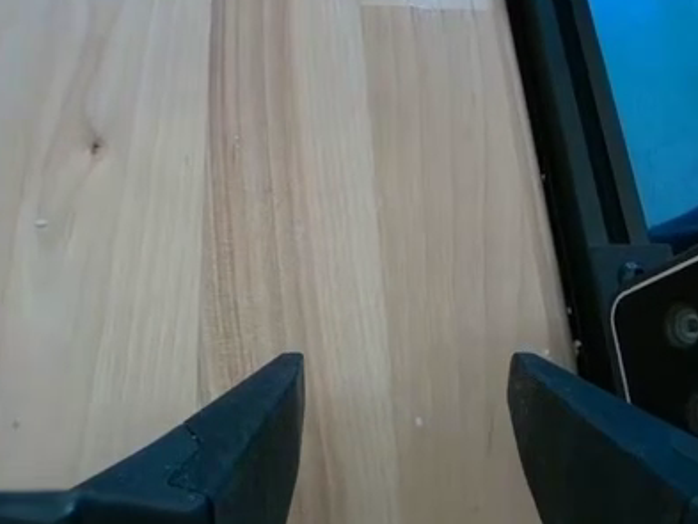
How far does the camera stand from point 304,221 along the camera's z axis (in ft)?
0.515

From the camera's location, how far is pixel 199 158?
161mm

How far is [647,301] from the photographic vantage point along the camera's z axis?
5.00 inches

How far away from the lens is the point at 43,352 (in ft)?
0.446

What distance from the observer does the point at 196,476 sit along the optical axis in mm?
61

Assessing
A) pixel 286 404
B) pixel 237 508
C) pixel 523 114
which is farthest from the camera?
pixel 523 114

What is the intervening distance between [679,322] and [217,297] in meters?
0.106

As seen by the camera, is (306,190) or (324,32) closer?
(306,190)

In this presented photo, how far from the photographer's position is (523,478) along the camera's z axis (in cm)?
13.9

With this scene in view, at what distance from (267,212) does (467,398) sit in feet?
0.236

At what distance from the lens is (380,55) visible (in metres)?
0.182

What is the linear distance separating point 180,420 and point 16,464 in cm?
3.6

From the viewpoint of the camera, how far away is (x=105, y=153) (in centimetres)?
15.8

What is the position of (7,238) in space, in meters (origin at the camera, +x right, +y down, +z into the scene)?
(-0.087, -0.006, 0.146)

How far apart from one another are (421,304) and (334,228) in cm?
3.1

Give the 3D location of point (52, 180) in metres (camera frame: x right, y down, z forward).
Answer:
(-0.079, -0.022, 0.153)

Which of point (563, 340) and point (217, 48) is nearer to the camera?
point (563, 340)

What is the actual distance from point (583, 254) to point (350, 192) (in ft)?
0.219

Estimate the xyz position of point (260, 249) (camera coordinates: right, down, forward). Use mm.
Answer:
(-23, -3, 152)

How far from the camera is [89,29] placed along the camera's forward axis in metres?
0.173

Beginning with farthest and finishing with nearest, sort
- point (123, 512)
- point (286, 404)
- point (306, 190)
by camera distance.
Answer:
point (306, 190) > point (286, 404) > point (123, 512)

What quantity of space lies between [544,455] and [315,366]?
66 millimetres

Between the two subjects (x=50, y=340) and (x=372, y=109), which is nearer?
(x=50, y=340)
